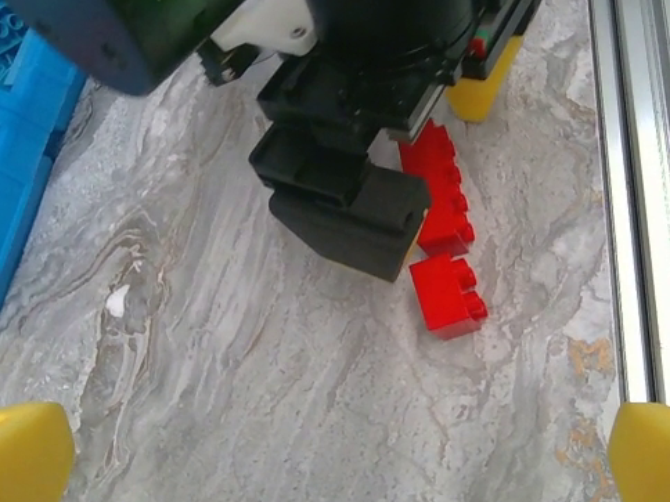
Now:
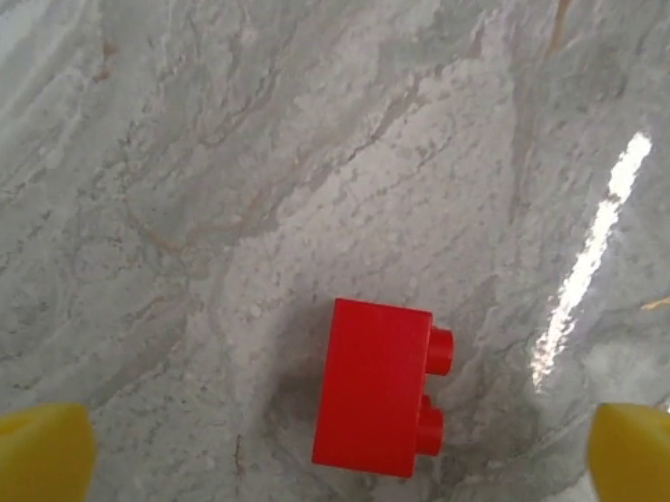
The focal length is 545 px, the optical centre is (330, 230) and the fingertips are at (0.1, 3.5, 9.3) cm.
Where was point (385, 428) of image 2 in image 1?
[450, 302]
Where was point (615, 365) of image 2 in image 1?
[569, 244]
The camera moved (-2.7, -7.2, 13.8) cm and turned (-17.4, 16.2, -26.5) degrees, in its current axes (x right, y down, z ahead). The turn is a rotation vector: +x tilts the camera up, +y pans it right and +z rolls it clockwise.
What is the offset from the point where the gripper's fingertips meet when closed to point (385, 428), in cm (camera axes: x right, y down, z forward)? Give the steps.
Same point in image 1: (450, 302)
Lens distortion: small
With the camera's turn undone = (450, 302) rotated by (17.4, -16.2, 26.5) degrees = (292, 150)
Shift in y = 150 - 428 = -278 px
Pixels from centre = 150 - 230 = -80 px
Depth = (focal length × move down - pixels from centre × move ahead) / shift = (545 × (-7.2) - (-80) × 13.8) / (-278) = (-3924 - (-1104)) / (-278) = -2820 / (-278) = 10.1 cm
Right of the camera = (x - centre x) × depth / focal length = (385 - 330) × 10.1 / 545 = 1.0 cm
Down from the camera = (y - centre y) × depth / focal length = (428 - 230) × 10.1 / 545 = 3.7 cm
Offset = (right, down, depth) - fingertips = (1.0, 3.7, 10.1) - (0.1, 3.5, 9.3) = (0.9, 0.2, 0.8) cm
Between the fingers? maybe
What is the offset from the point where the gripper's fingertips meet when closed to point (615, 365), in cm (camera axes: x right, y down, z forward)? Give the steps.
Same point in image 1: (569, 244)
Lens distortion: small
With the camera's turn undone = (569, 244) rotated by (17.4, -16.2, 26.5) degrees = (415, 151)
Shift in y = 151 - 365 = -214 px
Pixels from centre = 151 - 230 = -79 px
Depth = (focal length × move down - pixels from centre × move ahead) / shift = (545 × (-7.2) - (-79) × 13.8) / (-214) = (-3924 - (-1090.2)) / (-214) = -2833.8 / (-214) = 13.2 cm
Right of the camera = (x - centre x) × depth / focal length = (615 - 330) × 13.2 / 545 = 6.9 cm
Down from the camera = (y - centre y) × depth / focal length = (365 - 230) × 13.2 / 545 = 3.3 cm
Offset = (right, down, depth) - fingertips = (6.9, 3.3, 13.2) - (0.1, 3.5, 9.3) = (6.8, -0.2, 3.9) cm
Between the fingers? no
